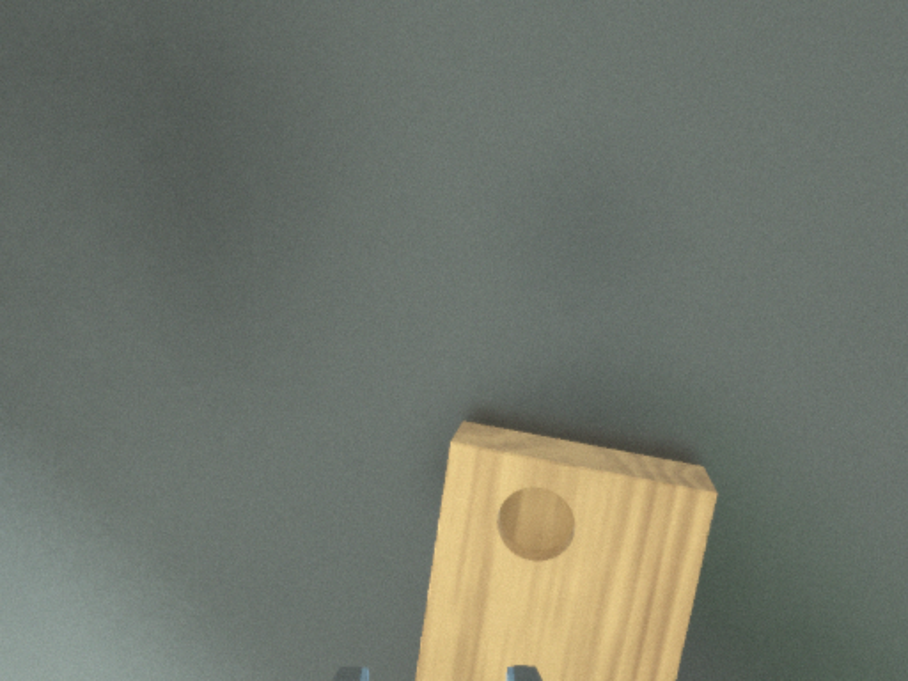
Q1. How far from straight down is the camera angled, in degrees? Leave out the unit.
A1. 13

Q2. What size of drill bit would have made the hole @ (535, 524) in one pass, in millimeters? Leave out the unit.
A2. 19

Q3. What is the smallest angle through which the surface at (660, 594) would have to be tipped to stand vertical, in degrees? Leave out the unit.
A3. 90

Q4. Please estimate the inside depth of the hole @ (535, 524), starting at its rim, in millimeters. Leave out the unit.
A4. 6

